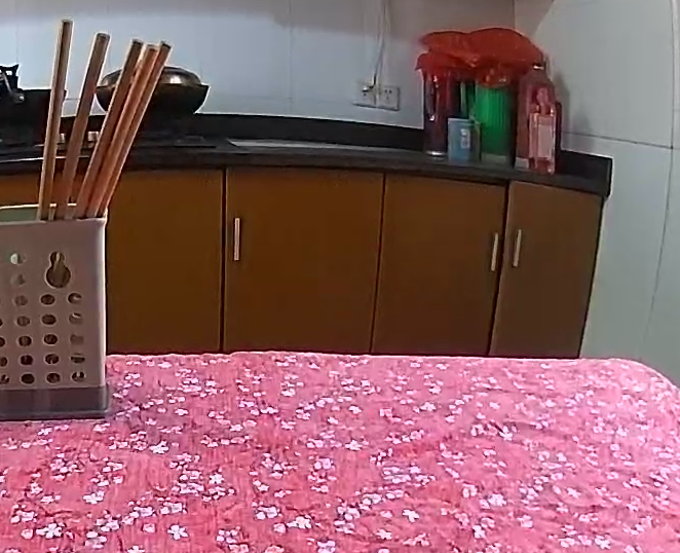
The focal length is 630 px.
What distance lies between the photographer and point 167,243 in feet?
5.004

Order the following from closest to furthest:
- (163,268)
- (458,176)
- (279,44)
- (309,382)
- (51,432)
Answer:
(51,432) < (309,382) < (163,268) < (458,176) < (279,44)

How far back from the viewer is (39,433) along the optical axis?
37.5 centimetres

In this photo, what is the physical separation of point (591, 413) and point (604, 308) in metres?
1.491

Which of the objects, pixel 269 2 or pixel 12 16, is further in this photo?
pixel 269 2

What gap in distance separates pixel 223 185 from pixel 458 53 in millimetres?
1015

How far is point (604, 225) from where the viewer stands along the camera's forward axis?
189.6 cm

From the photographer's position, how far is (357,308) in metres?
1.723

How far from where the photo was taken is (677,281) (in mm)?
1594

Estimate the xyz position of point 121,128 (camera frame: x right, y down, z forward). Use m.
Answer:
(-0.121, -0.090, 0.349)

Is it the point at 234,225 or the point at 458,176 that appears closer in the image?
the point at 234,225

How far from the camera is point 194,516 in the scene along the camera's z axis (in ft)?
1.020

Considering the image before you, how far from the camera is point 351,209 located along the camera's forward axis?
165.1 cm

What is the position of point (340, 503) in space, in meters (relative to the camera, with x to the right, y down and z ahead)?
(0.003, 0.125, 0.341)

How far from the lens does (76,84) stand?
1.852m

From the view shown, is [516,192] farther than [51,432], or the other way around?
[516,192]

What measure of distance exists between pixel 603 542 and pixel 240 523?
218mm

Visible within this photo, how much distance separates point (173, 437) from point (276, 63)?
186.5cm

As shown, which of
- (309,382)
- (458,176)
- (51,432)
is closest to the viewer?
(51,432)

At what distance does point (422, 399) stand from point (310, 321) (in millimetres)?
1186

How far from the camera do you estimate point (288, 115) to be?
6.928ft

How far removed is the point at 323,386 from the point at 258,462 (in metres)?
0.140

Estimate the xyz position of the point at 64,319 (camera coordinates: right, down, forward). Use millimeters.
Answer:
(-180, 25, 389)
